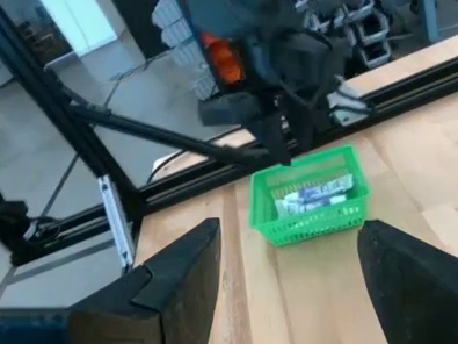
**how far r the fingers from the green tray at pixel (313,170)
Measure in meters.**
0.441 m

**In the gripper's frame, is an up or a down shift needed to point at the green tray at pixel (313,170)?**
down

